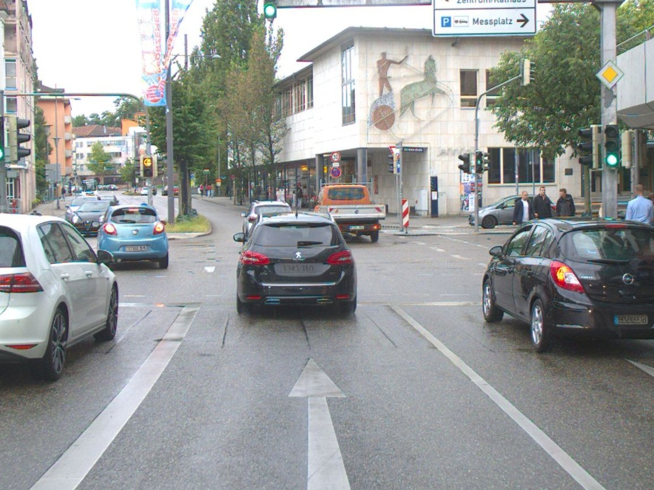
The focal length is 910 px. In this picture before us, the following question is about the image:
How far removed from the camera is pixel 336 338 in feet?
36.5

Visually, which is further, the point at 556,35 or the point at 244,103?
the point at 244,103

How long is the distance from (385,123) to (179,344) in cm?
4076

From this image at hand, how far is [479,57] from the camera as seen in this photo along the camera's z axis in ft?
169

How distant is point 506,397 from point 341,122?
47.1 m

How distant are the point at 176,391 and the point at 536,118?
3089cm

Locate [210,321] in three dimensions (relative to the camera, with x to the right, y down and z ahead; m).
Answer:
(-1.60, 0.99, 12.62)

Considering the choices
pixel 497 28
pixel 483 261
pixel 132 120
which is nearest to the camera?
pixel 497 28

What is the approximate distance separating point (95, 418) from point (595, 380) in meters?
4.56

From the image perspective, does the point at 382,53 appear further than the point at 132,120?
Yes

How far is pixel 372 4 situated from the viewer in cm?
1837

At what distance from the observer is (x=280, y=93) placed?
253 ft

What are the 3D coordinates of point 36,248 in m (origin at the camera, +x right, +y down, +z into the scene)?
(-2.58, 0.03, 8.18)

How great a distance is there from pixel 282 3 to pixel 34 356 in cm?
1212

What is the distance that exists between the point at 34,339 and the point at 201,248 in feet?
72.6

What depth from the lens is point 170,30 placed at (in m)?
40.3

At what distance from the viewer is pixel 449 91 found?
51179 mm

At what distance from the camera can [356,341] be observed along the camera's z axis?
10.9 m

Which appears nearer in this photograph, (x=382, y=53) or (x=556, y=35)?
(x=556, y=35)

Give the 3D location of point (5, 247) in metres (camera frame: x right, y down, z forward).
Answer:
(-2.71, 0.02, 7.75)

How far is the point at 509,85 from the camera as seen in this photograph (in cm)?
3665

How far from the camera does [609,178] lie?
183ft

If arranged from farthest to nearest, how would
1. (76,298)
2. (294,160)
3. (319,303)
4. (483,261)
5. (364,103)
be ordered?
(294,160) > (364,103) > (483,261) > (319,303) > (76,298)
